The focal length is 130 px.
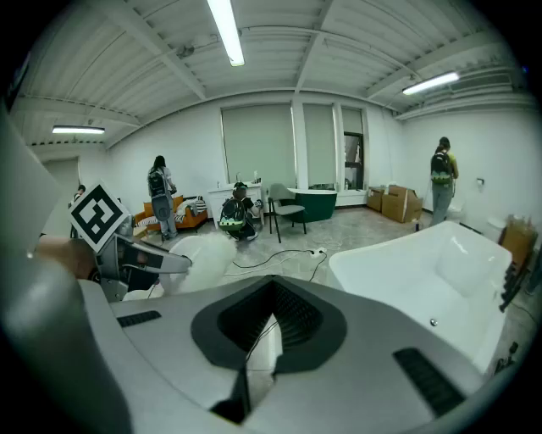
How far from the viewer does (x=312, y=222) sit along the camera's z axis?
92.67 inches

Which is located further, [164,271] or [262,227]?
[262,227]

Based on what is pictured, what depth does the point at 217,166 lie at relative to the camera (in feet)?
8.35

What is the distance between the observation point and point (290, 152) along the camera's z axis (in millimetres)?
2651

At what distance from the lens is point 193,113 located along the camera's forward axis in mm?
2174

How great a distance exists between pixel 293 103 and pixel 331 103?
3.081 ft

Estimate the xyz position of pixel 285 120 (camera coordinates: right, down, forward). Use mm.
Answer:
(280, -2065, 2437)

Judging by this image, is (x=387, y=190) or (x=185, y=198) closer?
(x=387, y=190)

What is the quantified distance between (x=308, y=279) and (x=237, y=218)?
3.415ft

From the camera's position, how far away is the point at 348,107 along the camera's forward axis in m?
2.29

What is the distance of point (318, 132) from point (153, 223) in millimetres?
4163

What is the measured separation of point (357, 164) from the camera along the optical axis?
9.419 ft

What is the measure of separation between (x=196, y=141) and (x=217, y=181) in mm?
1042

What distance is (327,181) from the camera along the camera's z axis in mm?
2856

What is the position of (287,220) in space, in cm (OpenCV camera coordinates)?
(29.0, 12.3, 254.9)

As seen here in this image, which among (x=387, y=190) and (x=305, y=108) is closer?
(x=387, y=190)

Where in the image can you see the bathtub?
(439, 253)

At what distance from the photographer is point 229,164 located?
2648 millimetres
